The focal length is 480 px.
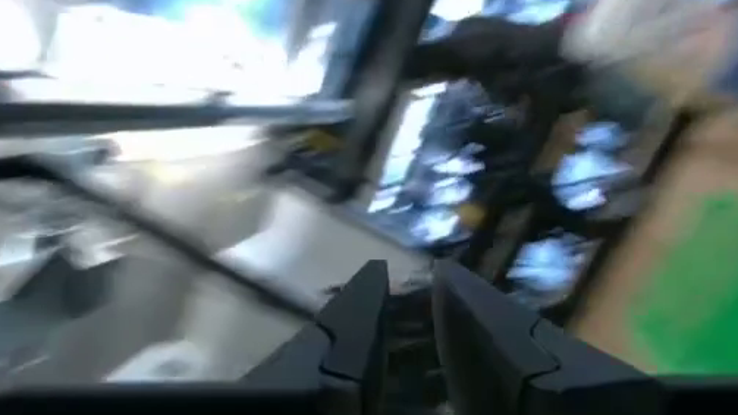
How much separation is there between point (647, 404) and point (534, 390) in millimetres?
21

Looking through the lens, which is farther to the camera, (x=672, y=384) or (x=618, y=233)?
(x=618, y=233)

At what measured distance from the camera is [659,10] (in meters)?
0.489

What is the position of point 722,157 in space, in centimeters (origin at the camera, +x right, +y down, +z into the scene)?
(41.6, -5.9, 55.3)

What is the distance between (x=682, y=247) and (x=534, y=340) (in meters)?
0.498

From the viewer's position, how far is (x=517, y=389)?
6.1cm

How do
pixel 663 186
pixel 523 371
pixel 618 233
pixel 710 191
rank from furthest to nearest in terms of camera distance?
pixel 618 233 > pixel 663 186 > pixel 710 191 > pixel 523 371

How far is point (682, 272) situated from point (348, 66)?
64.84 inches

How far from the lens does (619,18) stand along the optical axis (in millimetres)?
512

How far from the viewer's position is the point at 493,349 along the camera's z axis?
0.068 metres

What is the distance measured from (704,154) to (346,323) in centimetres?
68.4

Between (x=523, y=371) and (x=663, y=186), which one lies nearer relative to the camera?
(x=523, y=371)

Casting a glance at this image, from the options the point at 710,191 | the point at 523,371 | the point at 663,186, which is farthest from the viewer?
the point at 663,186

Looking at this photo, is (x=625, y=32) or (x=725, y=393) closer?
(x=725, y=393)

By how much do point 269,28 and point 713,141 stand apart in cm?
172.3

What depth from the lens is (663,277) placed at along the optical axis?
47.4 centimetres

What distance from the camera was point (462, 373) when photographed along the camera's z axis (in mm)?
83

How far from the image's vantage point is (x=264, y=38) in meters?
1.949

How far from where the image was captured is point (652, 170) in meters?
0.724

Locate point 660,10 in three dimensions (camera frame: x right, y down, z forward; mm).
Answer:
(304, -205, 489)

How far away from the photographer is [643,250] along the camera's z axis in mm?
651

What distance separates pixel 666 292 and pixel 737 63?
24.9 cm

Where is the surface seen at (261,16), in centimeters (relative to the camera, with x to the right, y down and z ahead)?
(-43.4, -77.4, 193.1)
